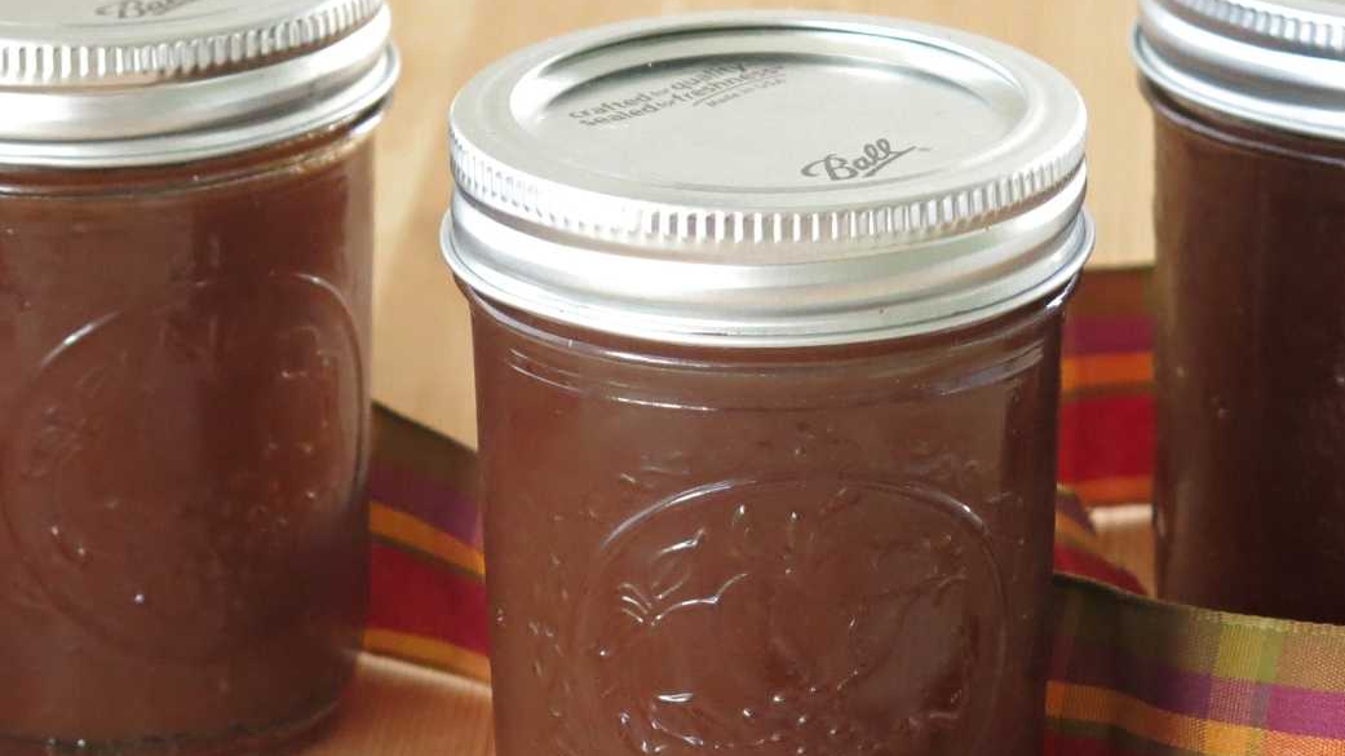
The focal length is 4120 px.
(1) What's the range from the camera to the silver metal jar lid @ (768, 181) in millimetres? Just the number.
Solution: 463
(2) What's the camera's distance to the mason jar @ (769, 486) in millimetres? Just the number.
Solution: 463
(3) Less than 700 millimeters from the camera: is that where the point at (628, 420) is? Reply YES or NO.
Solution: YES
(4) Could you estimate how far the point at (1341, 335) is from the camera in millimetres? Just the number.
Solution: 525
(5) Please report the distance between the lens and the point at (415, 579). Use millimetres. Just the number.
Solution: 575
